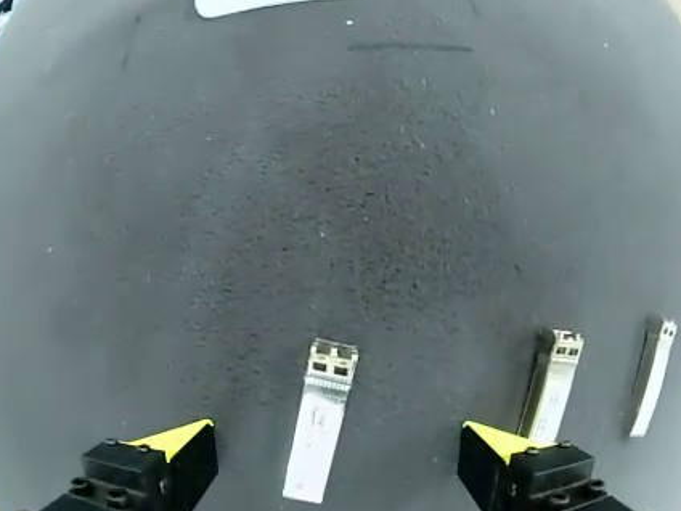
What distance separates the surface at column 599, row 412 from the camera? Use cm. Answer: 10 cm
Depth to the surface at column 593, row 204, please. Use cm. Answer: 11 cm
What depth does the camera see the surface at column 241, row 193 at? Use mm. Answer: 109 mm
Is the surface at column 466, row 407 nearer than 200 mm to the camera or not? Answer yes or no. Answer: Yes
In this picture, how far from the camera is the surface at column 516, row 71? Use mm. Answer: 119 mm
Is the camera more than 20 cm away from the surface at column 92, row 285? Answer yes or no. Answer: No
